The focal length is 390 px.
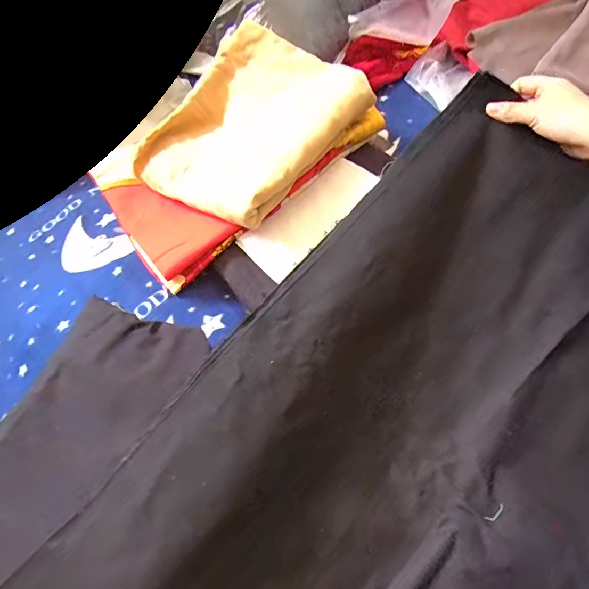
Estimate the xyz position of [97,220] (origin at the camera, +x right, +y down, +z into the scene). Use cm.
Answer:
(-30.2, -11.3, 59.2)

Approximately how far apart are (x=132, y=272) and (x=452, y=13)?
2.176ft

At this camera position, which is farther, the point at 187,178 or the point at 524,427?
the point at 187,178

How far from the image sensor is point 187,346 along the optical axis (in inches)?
14.07

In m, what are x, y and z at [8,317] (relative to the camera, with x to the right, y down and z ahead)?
(-0.388, 0.031, 0.524)

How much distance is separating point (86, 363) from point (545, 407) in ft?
1.375

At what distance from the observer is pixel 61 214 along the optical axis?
24.12 inches

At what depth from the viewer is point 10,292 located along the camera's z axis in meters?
0.552

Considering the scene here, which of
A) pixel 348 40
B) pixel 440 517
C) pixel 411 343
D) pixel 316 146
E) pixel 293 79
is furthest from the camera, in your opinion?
pixel 348 40

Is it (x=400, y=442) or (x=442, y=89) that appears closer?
(x=400, y=442)

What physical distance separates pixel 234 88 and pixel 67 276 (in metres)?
0.355

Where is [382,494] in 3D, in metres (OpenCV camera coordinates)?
(0.074, 0.169, 0.326)

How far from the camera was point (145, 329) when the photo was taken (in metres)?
0.368

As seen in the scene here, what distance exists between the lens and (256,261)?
0.485 m

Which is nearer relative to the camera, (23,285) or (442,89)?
(23,285)

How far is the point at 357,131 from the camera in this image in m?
0.520

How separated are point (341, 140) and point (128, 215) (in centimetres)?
31.1

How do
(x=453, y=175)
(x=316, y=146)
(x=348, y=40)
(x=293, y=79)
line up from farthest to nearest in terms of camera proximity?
(x=348, y=40)
(x=293, y=79)
(x=316, y=146)
(x=453, y=175)

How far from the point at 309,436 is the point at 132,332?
191 millimetres

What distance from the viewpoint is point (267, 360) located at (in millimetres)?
328

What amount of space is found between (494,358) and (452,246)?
0.120 metres

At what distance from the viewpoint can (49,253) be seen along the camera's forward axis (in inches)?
22.54

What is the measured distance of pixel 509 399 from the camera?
354 millimetres
